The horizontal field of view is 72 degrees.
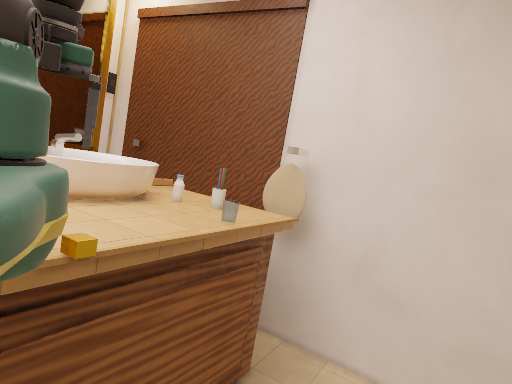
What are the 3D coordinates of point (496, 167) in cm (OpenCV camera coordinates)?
(116.1, -11.8, 169.0)

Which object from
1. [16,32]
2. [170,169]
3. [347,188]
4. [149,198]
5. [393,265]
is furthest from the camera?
[170,169]

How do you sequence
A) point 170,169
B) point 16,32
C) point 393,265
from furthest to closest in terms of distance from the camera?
1. point 170,169
2. point 393,265
3. point 16,32

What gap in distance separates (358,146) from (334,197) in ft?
1.07

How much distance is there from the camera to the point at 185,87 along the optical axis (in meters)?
2.65

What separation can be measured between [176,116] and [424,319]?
2.13 meters

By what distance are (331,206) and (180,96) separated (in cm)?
143.2

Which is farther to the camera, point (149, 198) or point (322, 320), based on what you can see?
point (322, 320)

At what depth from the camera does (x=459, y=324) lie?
1.77m

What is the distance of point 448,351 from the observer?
1791 mm

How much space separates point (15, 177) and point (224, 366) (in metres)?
1.51

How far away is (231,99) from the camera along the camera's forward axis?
2.44 meters

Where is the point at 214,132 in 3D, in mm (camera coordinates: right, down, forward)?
(-298, -427, 2510)

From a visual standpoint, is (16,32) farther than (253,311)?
No

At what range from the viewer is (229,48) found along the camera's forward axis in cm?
244.6

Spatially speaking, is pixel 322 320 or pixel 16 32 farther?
pixel 322 320

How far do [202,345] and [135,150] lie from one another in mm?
1991

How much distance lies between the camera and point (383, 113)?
1949mm

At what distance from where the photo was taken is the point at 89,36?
2.75m

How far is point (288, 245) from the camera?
223.7 centimetres

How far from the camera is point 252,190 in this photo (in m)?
2.35

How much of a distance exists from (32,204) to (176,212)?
1239mm

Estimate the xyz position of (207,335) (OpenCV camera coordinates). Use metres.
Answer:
(-0.190, 0.561, 1.368)
